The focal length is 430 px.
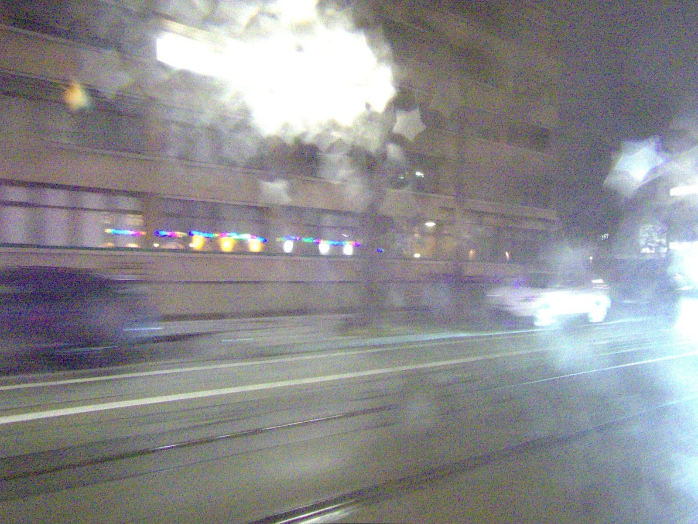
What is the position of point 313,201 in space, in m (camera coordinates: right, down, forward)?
(-1.95, -3.21, 23.92)

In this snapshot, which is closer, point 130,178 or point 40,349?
point 40,349

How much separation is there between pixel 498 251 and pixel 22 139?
28115mm

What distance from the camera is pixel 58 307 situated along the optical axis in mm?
6709

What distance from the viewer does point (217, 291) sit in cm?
1255

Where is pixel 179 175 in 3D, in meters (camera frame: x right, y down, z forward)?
(-7.97, -3.91, 20.53)

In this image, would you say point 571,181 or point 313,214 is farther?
point 313,214

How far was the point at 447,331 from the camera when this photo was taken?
34.4 ft

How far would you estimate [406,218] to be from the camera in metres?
27.9

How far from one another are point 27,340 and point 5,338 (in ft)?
0.83

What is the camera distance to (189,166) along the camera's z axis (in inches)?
817

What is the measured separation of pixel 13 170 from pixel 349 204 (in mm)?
15431

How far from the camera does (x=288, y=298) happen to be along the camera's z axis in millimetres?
13606

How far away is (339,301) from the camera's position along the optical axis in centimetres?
1453

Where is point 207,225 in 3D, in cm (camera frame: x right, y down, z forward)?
(-708, -175, 2165)

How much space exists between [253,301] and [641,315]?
13.4 meters

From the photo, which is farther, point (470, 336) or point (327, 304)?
point (327, 304)

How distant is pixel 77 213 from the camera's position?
1899 cm

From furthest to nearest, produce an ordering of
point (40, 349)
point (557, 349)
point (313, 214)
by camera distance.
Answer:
point (313, 214) > point (557, 349) > point (40, 349)

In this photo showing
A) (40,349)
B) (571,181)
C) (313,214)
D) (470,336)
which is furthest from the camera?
(313,214)

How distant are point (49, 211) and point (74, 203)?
978 millimetres

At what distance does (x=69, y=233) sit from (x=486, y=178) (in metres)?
25.5

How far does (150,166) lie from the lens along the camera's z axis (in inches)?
785
